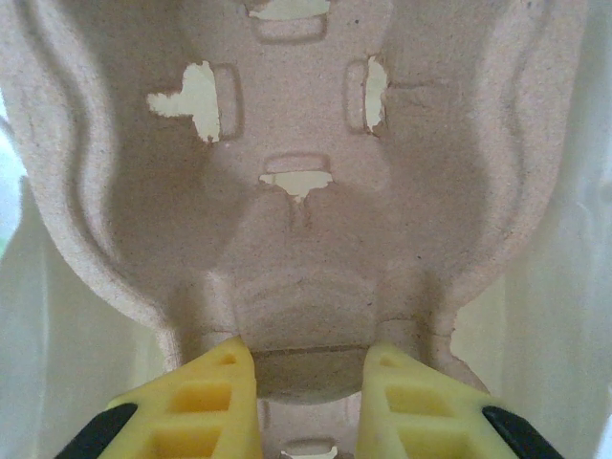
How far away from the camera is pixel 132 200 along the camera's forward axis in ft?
0.277

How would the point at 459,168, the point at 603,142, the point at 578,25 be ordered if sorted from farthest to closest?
1. the point at 603,142
2. the point at 459,168
3. the point at 578,25

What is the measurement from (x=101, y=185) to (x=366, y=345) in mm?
68

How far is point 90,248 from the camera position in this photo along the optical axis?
0.255 ft

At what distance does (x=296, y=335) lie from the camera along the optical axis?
87 mm

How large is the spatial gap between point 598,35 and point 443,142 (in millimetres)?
234

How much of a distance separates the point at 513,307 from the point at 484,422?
246 millimetres

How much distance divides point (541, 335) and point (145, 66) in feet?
0.968

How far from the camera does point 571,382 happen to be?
0.840 ft

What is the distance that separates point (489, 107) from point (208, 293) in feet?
0.244

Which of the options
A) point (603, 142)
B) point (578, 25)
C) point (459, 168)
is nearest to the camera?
point (578, 25)

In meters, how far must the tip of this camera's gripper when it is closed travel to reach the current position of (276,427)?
0.027

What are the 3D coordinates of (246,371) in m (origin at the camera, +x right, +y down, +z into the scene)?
(-0.012, 0.028, 0.075)

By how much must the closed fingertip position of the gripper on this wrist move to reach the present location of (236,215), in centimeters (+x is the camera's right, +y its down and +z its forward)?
(-1.9, -3.7, 0.7)

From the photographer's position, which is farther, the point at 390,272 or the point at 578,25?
the point at 390,272

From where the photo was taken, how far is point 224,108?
0.100m

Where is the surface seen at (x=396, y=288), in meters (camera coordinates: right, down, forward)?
(0.023, 0.014, 0.092)

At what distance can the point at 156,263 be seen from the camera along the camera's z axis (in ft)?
0.288

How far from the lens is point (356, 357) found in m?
0.085

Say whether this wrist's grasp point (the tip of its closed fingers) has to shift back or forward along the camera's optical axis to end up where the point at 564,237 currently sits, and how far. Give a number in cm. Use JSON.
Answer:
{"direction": "forward", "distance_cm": 16.7}

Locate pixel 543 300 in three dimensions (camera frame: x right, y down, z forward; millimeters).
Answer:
(170, 50, 264)

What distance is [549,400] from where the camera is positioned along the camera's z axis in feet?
0.855

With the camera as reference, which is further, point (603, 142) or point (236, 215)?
point (603, 142)

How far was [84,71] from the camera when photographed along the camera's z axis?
2.74 inches

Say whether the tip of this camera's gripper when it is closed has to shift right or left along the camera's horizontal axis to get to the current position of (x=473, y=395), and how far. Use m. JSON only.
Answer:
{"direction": "right", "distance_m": 0.029}
